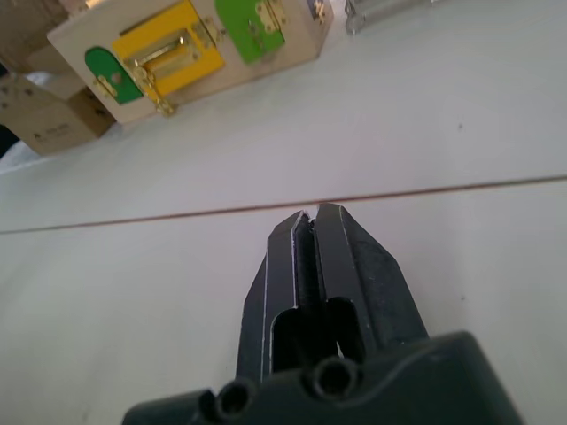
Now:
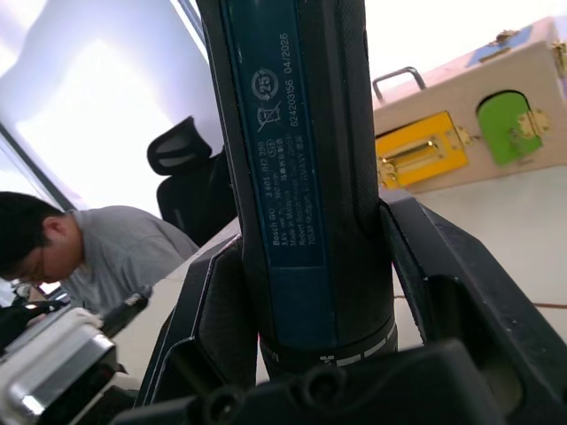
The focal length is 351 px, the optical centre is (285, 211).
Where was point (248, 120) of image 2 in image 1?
moved
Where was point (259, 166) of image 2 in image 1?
moved
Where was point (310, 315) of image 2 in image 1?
moved
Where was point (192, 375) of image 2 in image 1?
on the gripper
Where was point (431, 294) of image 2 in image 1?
on the gripper
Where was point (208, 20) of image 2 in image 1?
moved
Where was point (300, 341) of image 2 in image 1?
moved
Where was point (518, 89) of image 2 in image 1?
out of view
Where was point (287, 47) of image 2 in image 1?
moved
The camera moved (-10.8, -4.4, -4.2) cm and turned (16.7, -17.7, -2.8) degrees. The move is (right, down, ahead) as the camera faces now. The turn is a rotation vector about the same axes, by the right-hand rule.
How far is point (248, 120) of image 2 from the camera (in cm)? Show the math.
In image 1: it moved, so can't triangulate
Depth ≈ 6.6 cm
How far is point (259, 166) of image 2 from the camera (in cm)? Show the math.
In image 1: it moved, so can't triangulate
Depth ≈ 6.8 cm
